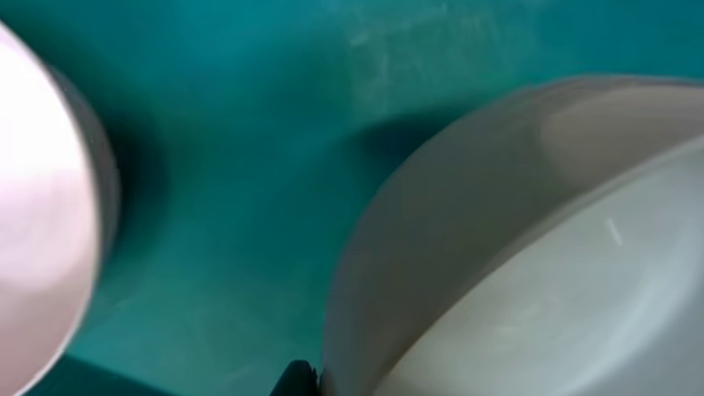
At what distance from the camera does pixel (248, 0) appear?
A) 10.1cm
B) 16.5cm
B
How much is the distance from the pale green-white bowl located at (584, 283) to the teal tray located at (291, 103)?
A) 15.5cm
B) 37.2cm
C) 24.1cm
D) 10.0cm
D
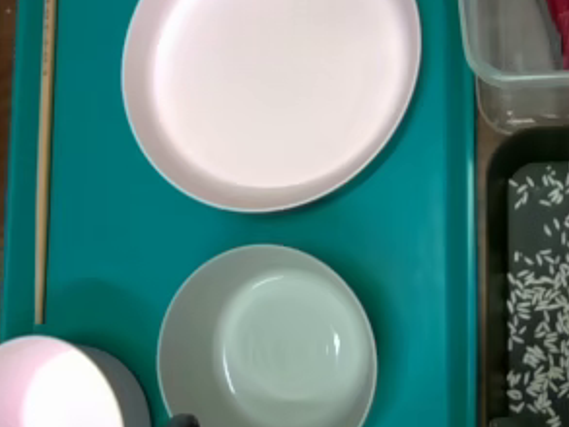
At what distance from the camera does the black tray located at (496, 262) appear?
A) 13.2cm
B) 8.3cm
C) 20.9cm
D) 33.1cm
D
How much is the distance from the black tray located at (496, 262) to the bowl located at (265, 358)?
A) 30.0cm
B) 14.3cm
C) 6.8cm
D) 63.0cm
B
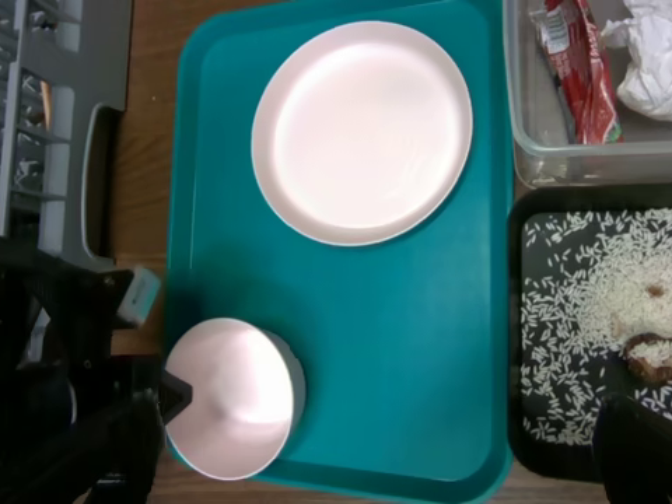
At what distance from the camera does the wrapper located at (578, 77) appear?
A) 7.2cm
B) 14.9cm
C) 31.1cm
C
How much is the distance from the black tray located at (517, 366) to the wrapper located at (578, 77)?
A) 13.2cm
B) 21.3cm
B
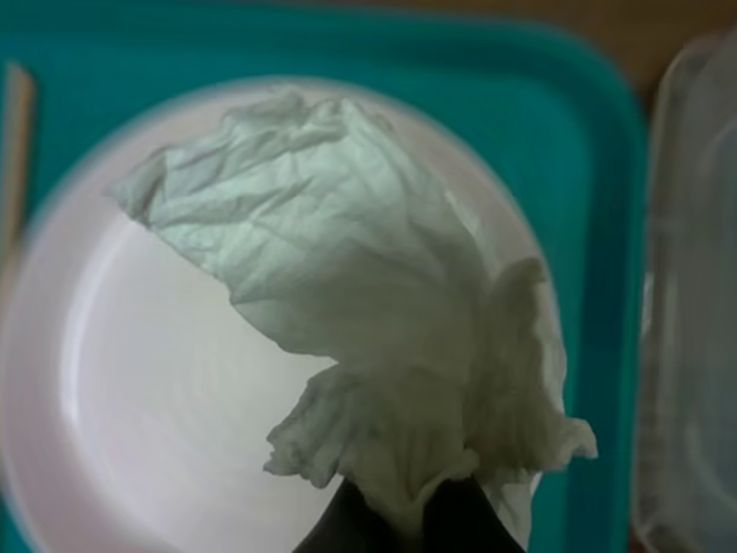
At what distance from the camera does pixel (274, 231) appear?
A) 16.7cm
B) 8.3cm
A
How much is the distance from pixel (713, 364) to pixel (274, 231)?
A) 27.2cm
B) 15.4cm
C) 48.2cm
B
